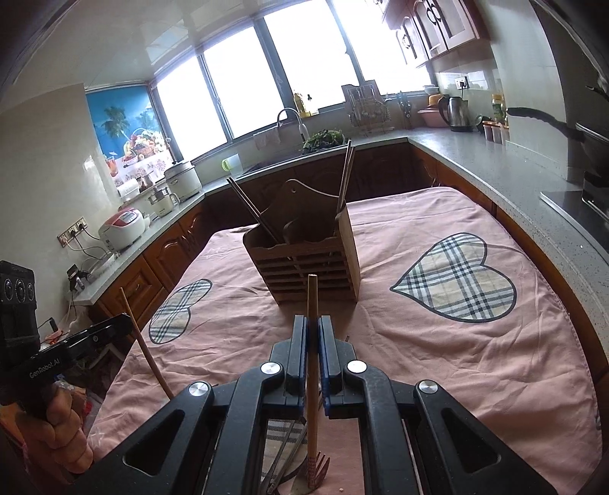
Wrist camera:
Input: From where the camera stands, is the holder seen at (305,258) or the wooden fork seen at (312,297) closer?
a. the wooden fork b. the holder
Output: a
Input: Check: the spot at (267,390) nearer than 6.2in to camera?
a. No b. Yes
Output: b
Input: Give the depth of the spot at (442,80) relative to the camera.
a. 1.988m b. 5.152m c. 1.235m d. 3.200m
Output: c
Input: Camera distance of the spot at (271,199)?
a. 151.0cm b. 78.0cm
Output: a
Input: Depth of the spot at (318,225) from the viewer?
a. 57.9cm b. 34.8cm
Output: b
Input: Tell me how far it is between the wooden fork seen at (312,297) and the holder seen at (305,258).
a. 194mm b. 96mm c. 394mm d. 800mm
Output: a
